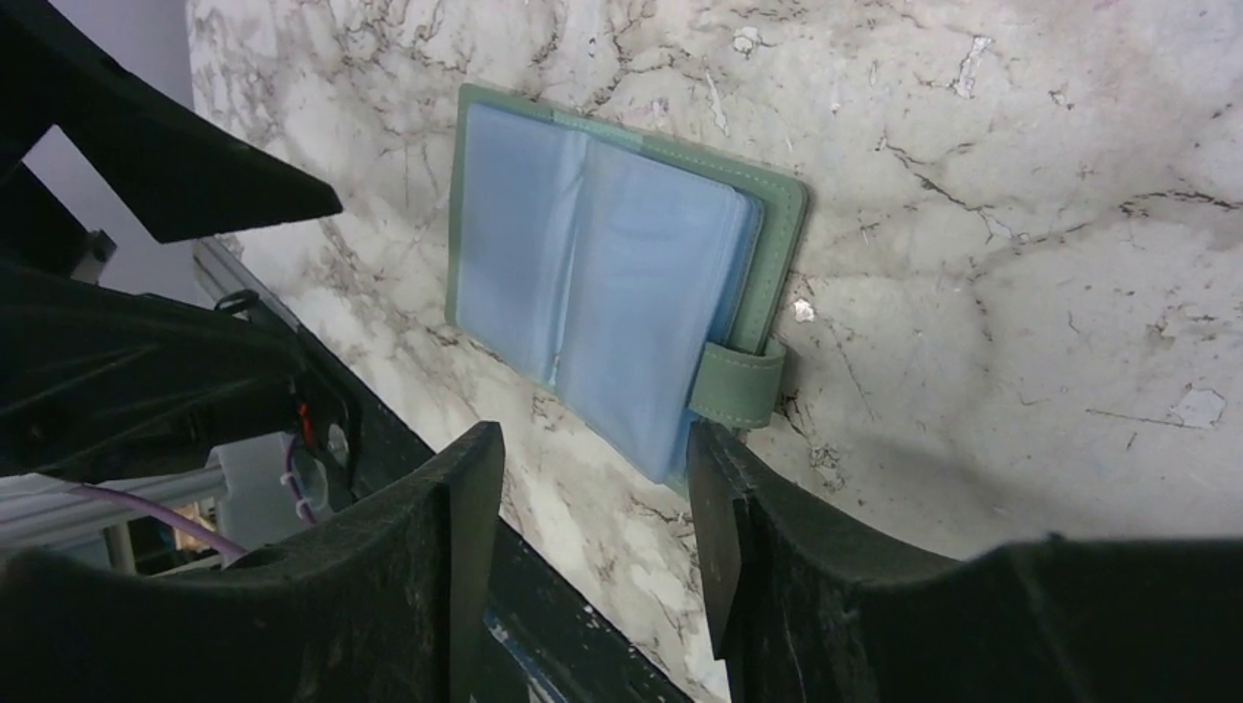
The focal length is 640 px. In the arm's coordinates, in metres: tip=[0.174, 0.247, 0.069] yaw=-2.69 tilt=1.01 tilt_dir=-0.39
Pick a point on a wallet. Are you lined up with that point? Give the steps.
Wallet: pixel (623, 233)
Going straight down, the gripper lands at: (712, 400)
Error right in the picture ≈ -0.040 m
Error up in the picture ≈ 0.046 m
Picture right, in the arm's axes = (cos(yaw), sin(yaw)) = (cos(-2.69), sin(-2.69)) = (-0.900, -0.436)
Picture up, in the arm's axes = (-sin(yaw), cos(yaw)) = (0.436, -0.900)
Move = error right * picture right + error up * picture up = -0.040 * (-0.900, -0.436) + 0.046 * (0.436, -0.900) = (0.056, -0.024) m
New position = tip + move = (0.174, 0.247) + (0.056, -0.024) = (0.230, 0.223) m
Distance to move = sqrt(0.056^2 + (-0.024)^2) = 0.061 m
Lined up (within 0.02 m)? 0.061 >= 0.02, so no
